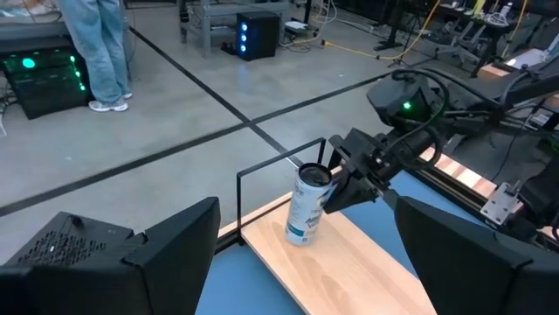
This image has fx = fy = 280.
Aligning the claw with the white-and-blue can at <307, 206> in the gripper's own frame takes 1.2 inches to the right and 6.9 inches down.
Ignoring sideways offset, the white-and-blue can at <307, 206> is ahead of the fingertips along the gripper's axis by 12.5 inches.
